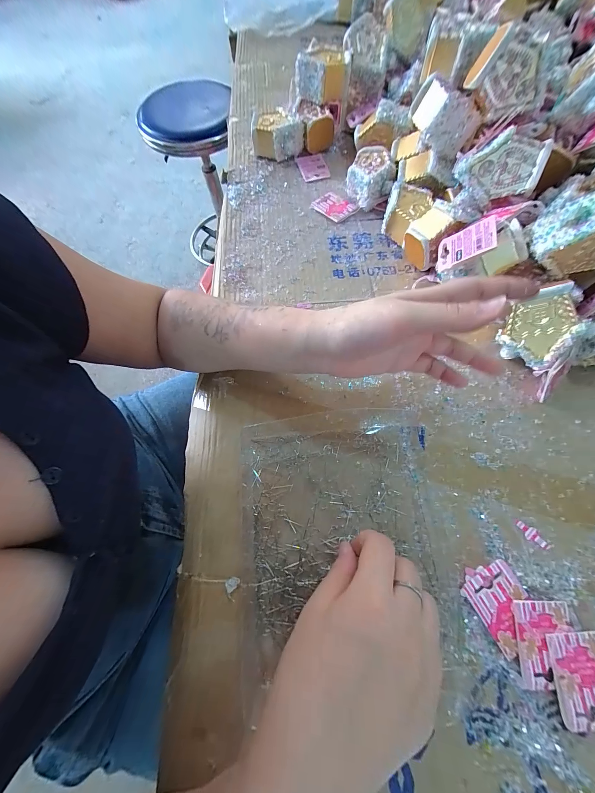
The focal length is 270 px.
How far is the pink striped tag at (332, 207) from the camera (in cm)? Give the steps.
Endpoints: (311, 205), (359, 209)
Actual size ~ 7.8 cm
Size in the image = sqrt((359 - 311)**2 + (209 - 205)**2) = 48 px
Distance = focal length * actual size / size in the image = 270 * 7.8 / 48 = 43.9 cm
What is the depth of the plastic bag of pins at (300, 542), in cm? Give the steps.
Endpoints: (261, 424), (263, 686)
Actual size ~ 25.0 cm
Size in the image = sqrt((263 - 261)**2 + (686 - 424)**2) = 262 px
Distance = focal length * actual size / size in the image = 270 * 25.0 / 262 = 25.8 cm
